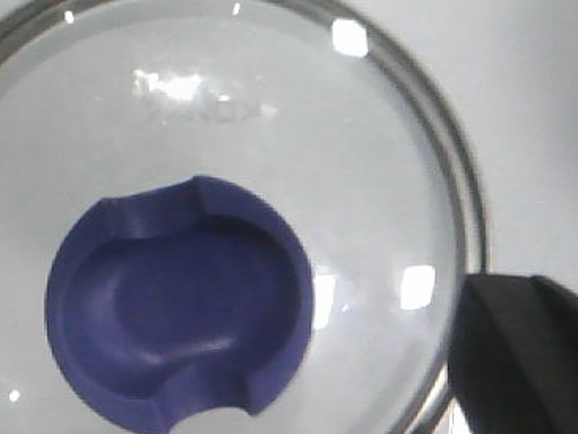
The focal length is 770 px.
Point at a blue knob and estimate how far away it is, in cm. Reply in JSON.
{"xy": [181, 304], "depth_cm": 17.7}
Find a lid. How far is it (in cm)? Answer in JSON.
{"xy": [187, 98], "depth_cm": 22.5}
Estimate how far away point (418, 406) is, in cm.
22.5
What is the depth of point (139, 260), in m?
0.176
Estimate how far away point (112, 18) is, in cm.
22.3
